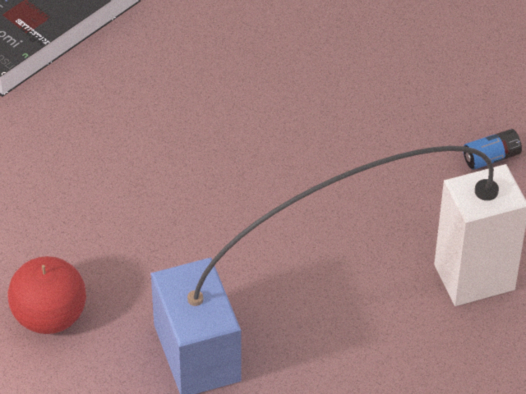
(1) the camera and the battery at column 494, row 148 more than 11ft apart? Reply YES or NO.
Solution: NO
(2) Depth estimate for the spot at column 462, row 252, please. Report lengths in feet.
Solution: approx. 6ft
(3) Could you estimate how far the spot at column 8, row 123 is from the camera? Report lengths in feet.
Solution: approx. 7ft
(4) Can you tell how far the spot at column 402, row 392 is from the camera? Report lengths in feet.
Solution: approx. 6ft
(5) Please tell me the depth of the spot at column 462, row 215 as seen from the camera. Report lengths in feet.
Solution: approx. 6ft
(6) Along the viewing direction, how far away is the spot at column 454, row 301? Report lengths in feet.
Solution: approx. 6ft
